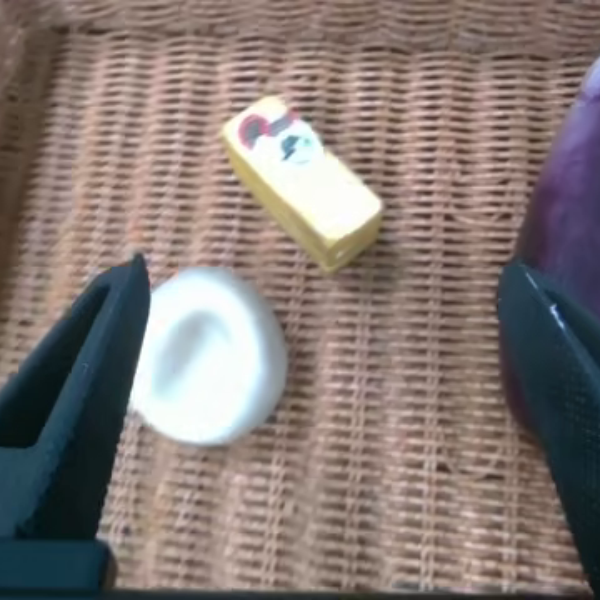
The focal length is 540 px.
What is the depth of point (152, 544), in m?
0.202
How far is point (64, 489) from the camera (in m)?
0.081
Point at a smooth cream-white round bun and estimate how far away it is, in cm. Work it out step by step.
Position in the image: (209, 382)
Endpoints: (196, 443), (232, 273)
Size in the image = √((232 − 196)² + (443 − 273)²) = 174 px
Physical size ≈ 6.1 cm
Distance from the camera = focal length × physical size / size in the image = 540 × 6.1 / 174 = 18.9 cm
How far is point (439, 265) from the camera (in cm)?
22.2
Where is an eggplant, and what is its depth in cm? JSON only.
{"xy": [579, 244], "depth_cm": 18.0}
